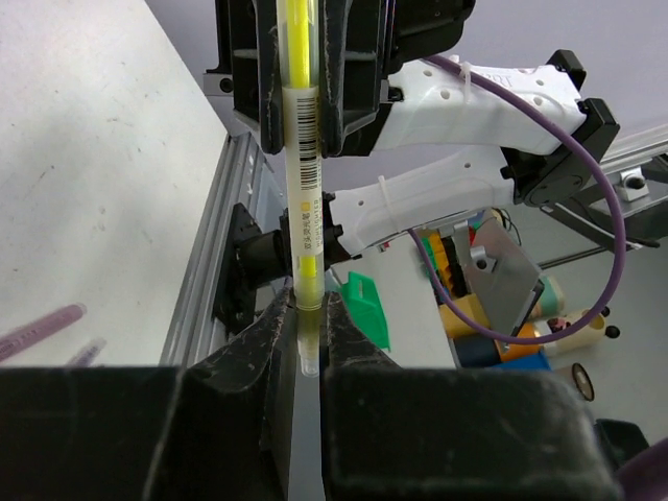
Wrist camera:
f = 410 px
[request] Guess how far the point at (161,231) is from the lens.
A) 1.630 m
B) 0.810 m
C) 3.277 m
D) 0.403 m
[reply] D
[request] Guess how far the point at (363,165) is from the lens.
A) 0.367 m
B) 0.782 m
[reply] B
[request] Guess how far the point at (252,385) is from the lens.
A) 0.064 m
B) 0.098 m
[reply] A
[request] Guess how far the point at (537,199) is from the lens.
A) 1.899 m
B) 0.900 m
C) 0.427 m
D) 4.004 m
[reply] C
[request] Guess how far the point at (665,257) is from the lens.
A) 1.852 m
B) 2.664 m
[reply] B
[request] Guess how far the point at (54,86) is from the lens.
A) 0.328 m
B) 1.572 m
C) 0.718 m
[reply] A
